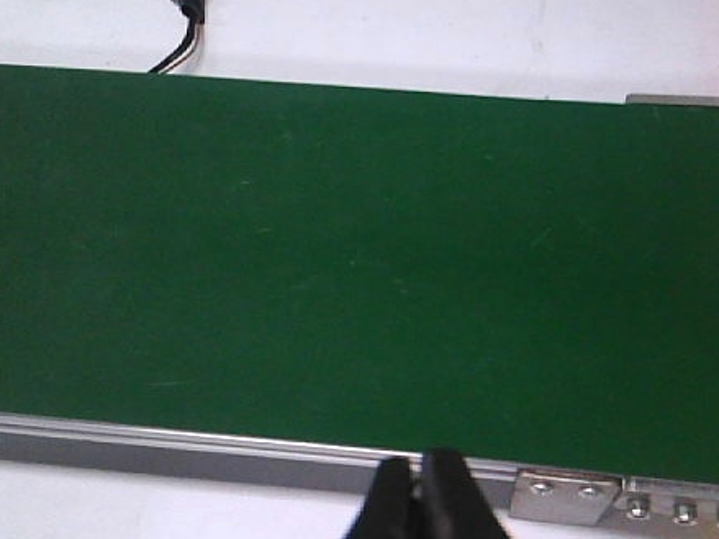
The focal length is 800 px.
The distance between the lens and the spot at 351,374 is 10.9 in.
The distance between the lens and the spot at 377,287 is 11.5 in.
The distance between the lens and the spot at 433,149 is 12.4 in.
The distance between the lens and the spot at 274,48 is 17.3 in.
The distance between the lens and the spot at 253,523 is 12.8 in.
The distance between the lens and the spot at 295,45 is 17.3 in.
